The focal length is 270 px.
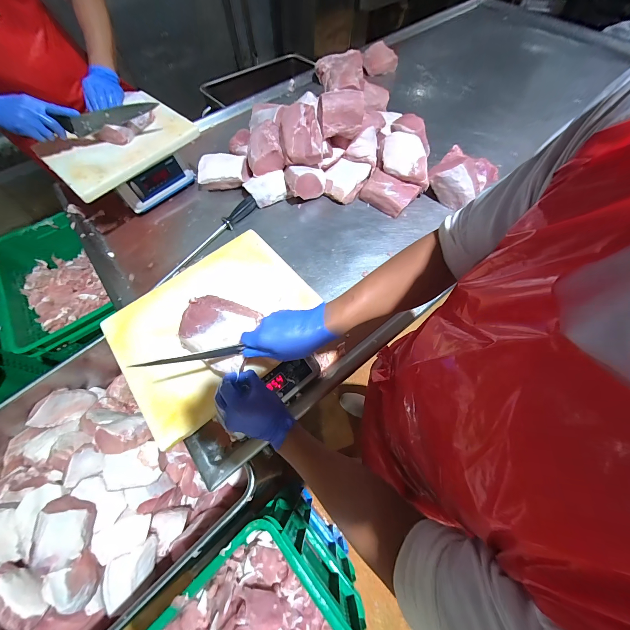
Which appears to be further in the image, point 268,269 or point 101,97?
point 101,97

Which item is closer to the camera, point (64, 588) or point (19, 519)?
point (64, 588)

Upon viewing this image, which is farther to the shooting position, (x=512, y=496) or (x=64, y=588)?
(x=64, y=588)

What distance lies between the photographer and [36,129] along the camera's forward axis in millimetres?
686

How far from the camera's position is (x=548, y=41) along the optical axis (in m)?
1.434

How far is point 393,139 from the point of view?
32.23 inches

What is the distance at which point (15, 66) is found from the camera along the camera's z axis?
30.90 inches

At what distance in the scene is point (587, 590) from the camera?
0.124m

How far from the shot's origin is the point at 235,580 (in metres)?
0.646

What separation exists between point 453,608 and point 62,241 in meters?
1.510

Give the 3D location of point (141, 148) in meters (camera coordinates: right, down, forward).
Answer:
(-0.486, -0.467, 0.754)

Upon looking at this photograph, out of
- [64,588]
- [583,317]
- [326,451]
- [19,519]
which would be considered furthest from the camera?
[19,519]

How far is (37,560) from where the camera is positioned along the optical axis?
2.052ft

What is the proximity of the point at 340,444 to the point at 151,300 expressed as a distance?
1115 mm

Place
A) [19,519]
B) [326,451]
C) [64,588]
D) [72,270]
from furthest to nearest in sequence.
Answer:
[72,270] > [19,519] > [64,588] > [326,451]

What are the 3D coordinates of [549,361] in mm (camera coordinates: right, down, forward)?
(137, 27, 157)

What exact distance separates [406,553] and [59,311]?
1.212 meters

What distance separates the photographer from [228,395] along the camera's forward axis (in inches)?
15.57

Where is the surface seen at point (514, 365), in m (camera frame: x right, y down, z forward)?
(0.129, 0.033, 0.174)

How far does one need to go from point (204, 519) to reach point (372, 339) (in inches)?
28.69

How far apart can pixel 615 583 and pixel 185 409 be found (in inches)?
19.59

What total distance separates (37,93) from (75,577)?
1.388 meters

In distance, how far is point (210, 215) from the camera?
86.2cm
